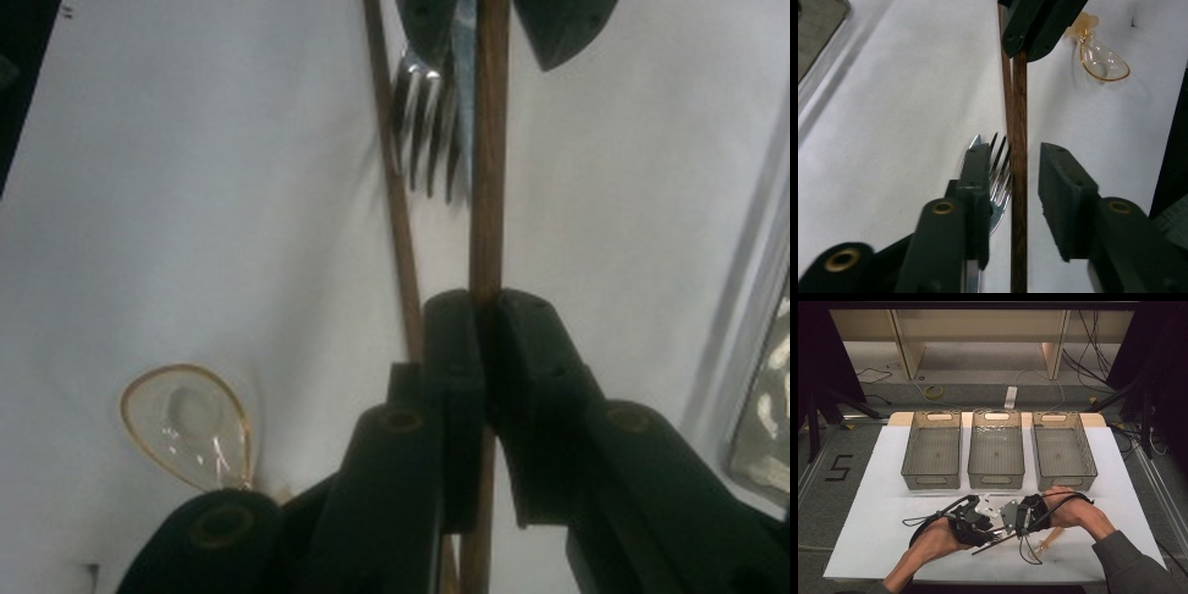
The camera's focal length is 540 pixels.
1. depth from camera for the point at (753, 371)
195 mm
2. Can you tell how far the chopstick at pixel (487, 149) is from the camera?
95 mm
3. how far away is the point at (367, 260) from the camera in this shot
164 mm
